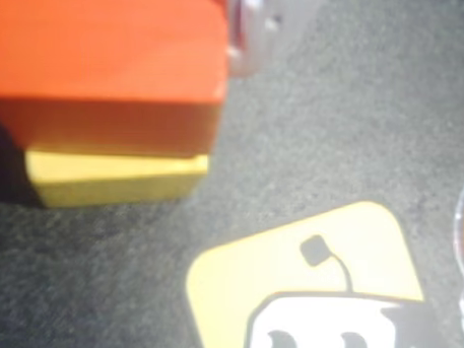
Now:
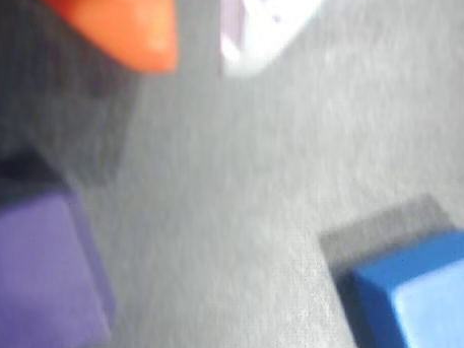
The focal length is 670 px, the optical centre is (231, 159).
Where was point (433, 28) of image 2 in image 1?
out of view
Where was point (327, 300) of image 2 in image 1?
out of view
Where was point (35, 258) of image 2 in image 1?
out of view
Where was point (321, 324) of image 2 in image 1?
out of view
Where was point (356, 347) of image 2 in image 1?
out of view
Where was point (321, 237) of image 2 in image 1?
out of view
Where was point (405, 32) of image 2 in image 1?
out of view
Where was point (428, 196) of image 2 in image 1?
out of view
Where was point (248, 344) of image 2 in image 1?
out of view
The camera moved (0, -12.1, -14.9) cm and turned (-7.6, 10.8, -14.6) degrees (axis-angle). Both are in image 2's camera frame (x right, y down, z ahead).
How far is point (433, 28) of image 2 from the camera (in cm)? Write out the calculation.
Match in image 1: out of view, so can't triangulate
Estimated depth ≈ 15.4 cm
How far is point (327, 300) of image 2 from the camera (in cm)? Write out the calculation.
Match in image 1: out of view, so can't triangulate
Estimated depth ≈ 15.1 cm
